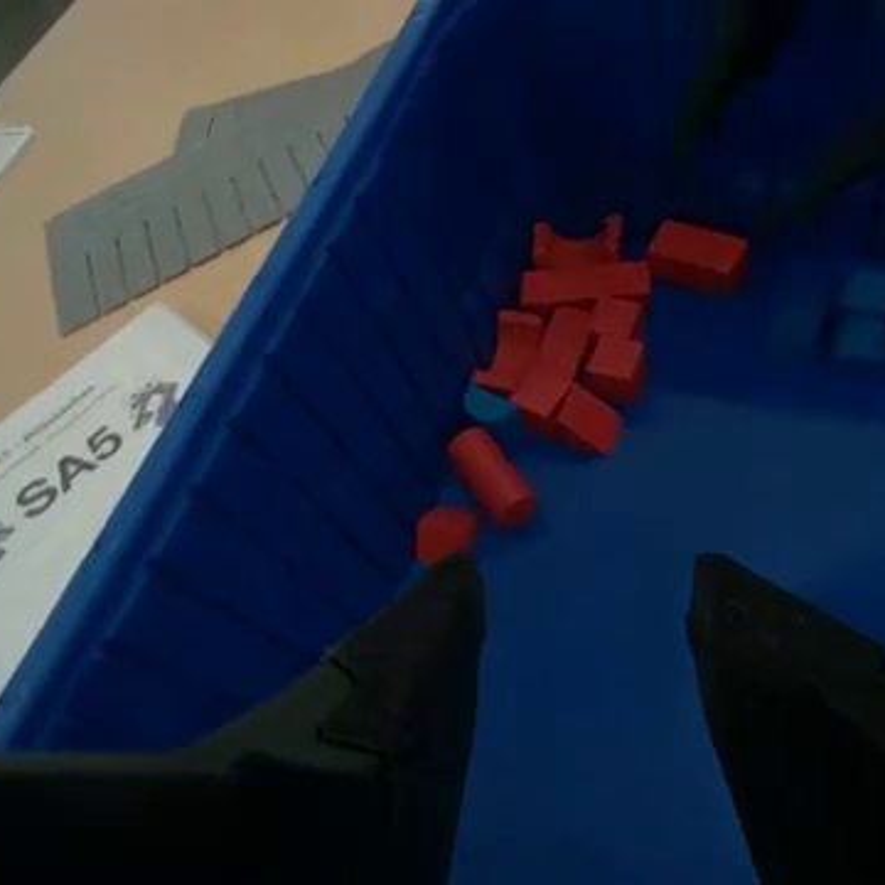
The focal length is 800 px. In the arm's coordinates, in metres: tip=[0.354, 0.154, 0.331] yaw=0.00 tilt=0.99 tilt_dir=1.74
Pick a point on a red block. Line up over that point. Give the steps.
Red block: at (694, 254)
Spot straight below the gripper: below the image
Offset right in the image ~ 0.033 m
Offset up in the image ~ 0.357 m
Image right, in the arm's axes = (cos(yaw), sin(yaw)) = (cos(0.00), sin(0.00)) = (1.000, 0.000)
Image up, in the arm's axes = (-sin(yaw), cos(yaw)) = (0.000, 1.000)
Move = offset right * image right + offset up * image up = 0.033 * (1.000, 0.000) + 0.357 * (0.000, 1.000) = (0.033, 0.357) m
Target = tip + move = (0.354, 0.154) + (0.033, 0.357) = (0.387, 0.511) m
Distance to move = sqrt(0.033**2 + 0.357**2) = 0.359 m
Lined up before moving (within 0.02 m)? 0.359 >= 0.02, so no
